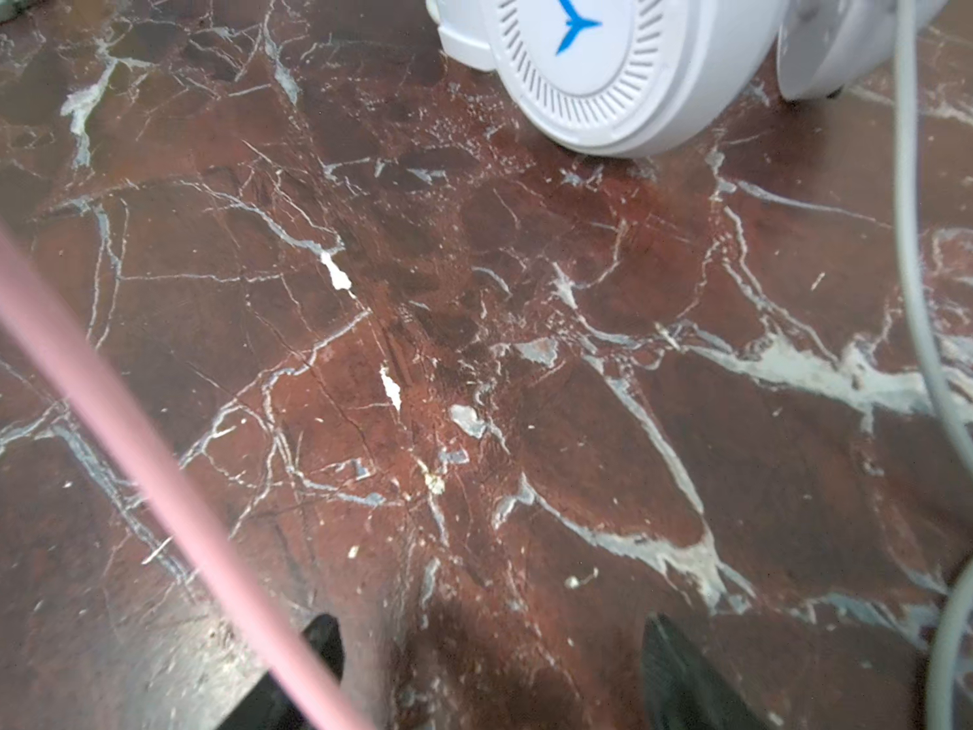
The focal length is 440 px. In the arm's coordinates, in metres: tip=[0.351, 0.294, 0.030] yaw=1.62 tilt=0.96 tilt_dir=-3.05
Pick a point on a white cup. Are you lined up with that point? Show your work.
White cup: at (604, 67)
Going straight down, the gripper lands at: (486, 636)
Offset right in the picture ~ 0.040 m
Offset up in the picture ~ 0.141 m
Picture right, in the arm's axes = (cos(yaw), sin(yaw)) = (cos(1.62), sin(1.62)) = (-0.049, 0.999)
Picture up, in the arm's axes = (-sin(yaw), cos(yaw)) = (-0.999, -0.049)
Move = offset right * picture right + offset up * picture up = 0.040 * (-0.049, 0.999) + 0.141 * (-0.999, -0.049) = (-0.143, 0.033) m
New position = tip + move = (0.351, 0.294) + (-0.143, 0.033) = (0.208, 0.327) m
Distance to move = sqrt((-0.143)**2 + 0.033**2) = 0.147 m
Lined up (within 0.02 m)? 0.147 >= 0.02, so no
